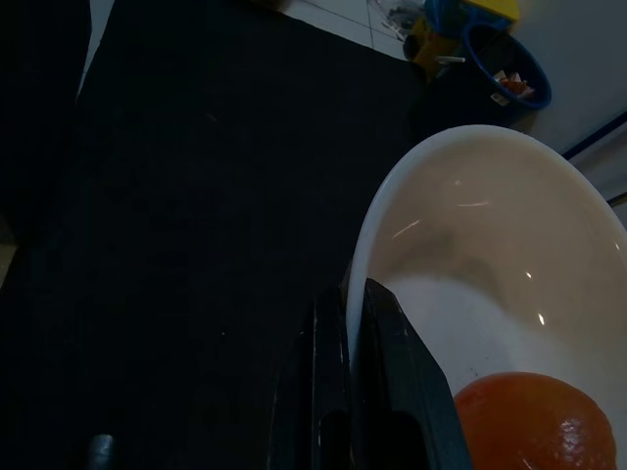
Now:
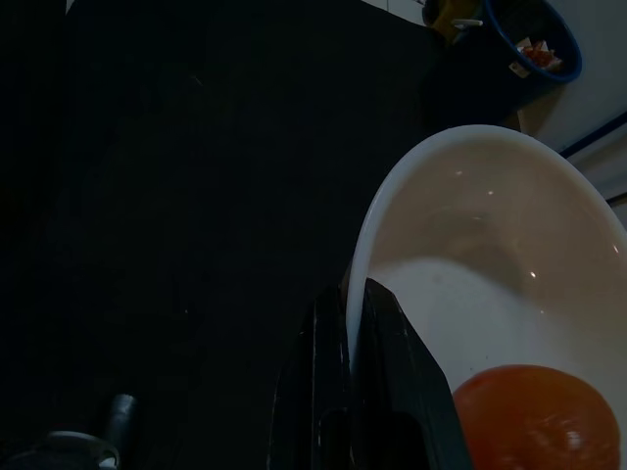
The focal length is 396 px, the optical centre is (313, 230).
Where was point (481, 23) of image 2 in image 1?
[464, 59]
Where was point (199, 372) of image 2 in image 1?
[239, 390]
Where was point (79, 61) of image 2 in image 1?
[102, 104]
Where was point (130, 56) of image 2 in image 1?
[149, 97]
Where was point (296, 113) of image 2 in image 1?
[303, 144]
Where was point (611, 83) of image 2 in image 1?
[578, 108]
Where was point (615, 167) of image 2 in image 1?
[590, 181]
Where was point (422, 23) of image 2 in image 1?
[404, 58]
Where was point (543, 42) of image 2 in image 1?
[516, 74]
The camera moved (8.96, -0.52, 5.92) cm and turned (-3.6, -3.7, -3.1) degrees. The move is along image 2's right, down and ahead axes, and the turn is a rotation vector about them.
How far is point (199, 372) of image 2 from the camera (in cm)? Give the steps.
Match in image 1: (239, 390)
Lens distortion: small
With the camera's turn undone = (239, 390) rotated by (3.6, 3.7, 3.1) degrees = (259, 357)
Shift in x = 259 - 199 = 60 px
Pixels from centre = 259 - 313 = -54 px
Depth = (focal length × move right - pixels from centre × move ahead) / shift = (396 × 8.96 - (-54) × 5.92) / 60 = (3548.16 - (-319.68)) / 60 = 3867.84 / 60 = 64.5 cm
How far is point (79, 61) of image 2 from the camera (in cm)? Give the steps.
Match in image 1: (102, 104)
Lens distortion: small
With the camera's turn undone = (102, 104) rotated by (3.6, 3.7, 3.1) degrees = (137, 70)
Shift in x = 137 - 79 = 58 px
Pixels from centre = 137 - 313 = -176 px
Depth = (focal length × move right - pixels from centre × move ahead) / shift = (396 × 8.96 - (-176) × 5.92) / 58 = (3548.16 - (-1041.92)) / 58 = 4590.08 / 58 = 79.1 cm
